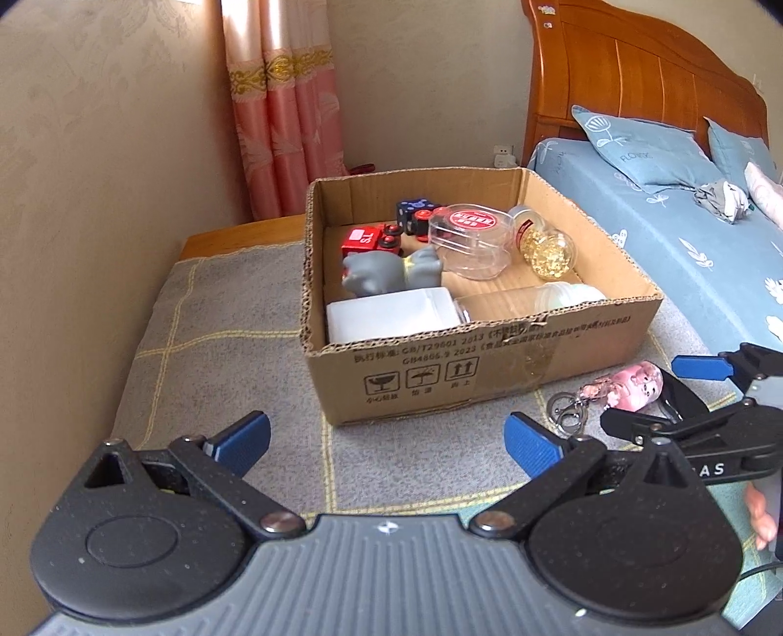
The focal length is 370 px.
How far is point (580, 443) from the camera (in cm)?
9.0
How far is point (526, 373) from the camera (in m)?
0.23
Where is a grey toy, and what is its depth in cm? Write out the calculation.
Position in the image: (371, 272)
Edges: (344, 277), (442, 263)
Apparent span = sqrt((442 - 344)^2 + (277 - 263)^2) = 99 px
Real span: about 7.2 cm
Distance = focal length * real span / apparent span = 370 * 7.2 / 99 = 26.9 cm
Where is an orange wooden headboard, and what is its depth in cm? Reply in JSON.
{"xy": [602, 58], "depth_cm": 88.8}
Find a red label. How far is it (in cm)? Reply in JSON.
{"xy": [471, 219], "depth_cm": 31.9}
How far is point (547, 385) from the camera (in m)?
0.26
